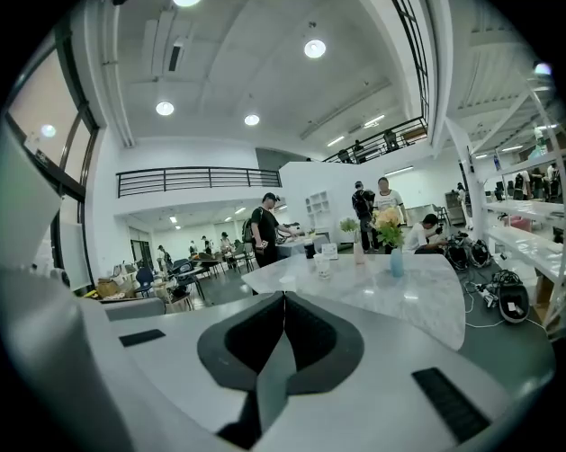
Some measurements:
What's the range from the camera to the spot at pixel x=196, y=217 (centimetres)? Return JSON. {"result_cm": 490.7}
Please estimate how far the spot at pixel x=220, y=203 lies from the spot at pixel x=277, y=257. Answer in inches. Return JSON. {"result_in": 135.6}
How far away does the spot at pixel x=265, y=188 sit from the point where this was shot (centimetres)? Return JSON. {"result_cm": 536.9}
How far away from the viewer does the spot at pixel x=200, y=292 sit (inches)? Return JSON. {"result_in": 94.3}
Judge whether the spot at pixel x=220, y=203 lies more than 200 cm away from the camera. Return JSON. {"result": true}
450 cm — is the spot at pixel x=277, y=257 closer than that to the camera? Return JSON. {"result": true}
